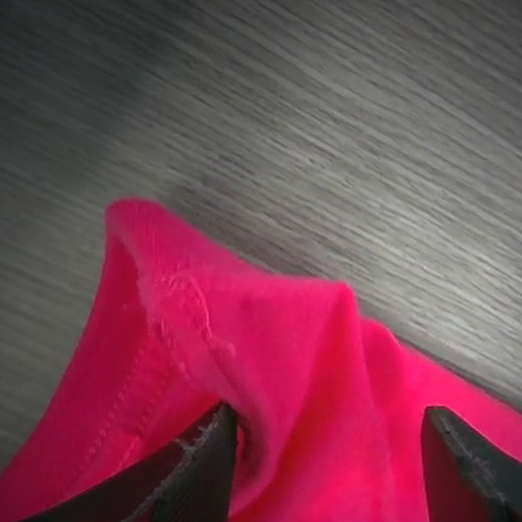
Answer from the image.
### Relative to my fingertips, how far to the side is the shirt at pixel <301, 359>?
Looks like 0.9 centimetres to the left.

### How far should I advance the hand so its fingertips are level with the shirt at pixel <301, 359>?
Roughly 2.1 centimetres.

